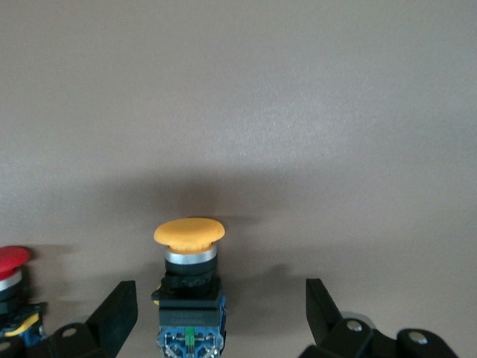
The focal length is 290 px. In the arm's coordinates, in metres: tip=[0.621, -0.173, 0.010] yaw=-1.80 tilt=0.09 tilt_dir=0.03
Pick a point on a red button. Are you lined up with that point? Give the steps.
Red button: at (11, 261)
Spot straight below the gripper: (223, 273)
Gap right in the image ~ -0.121 m
Gap up in the image ~ 0.015 m
Image right, in the arm's axes = (cos(yaw), sin(yaw)) = (cos(-1.80), sin(-1.80)) = (-0.227, -0.974)
Image up, in the arm's axes = (-sin(yaw), cos(yaw)) = (0.974, -0.227)
Move = gap right * image right + gap up * image up = -0.121 * (-0.227, -0.974) + 0.015 * (0.974, -0.227) = (0.042, 0.114) m
New position = tip + move = (0.621, -0.173) + (0.042, 0.114) = (0.663, -0.059) m
Distance to move = sqrt(0.042**2 + 0.114**2) = 0.121 m
Lined up (within 0.02 m)? 0.121 >= 0.02, so no
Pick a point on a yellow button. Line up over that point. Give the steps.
Yellow button: at (190, 233)
Spot straight below the gripper: (223, 273)
Gap right in the image ~ -0.015 m
Gap up in the image ~ 0.030 m
Image right, in the arm's axes = (cos(yaw), sin(yaw)) = (cos(-1.80), sin(-1.80)) = (-0.227, -0.974)
Image up, in the arm's axes = (-sin(yaw), cos(yaw)) = (0.974, -0.227)
Move = gap right * image right + gap up * image up = -0.015 * (-0.227, -0.974) + 0.030 * (0.974, -0.227) = (0.033, 0.008) m
New position = tip + move = (0.621, -0.173) + (0.033, 0.008) = (0.654, -0.165) m
Distance to move = sqrt(0.033**2 + 0.008**2) = 0.034 m
Lined up before moving (within 0.02 m)? 0.034 >= 0.02, so no
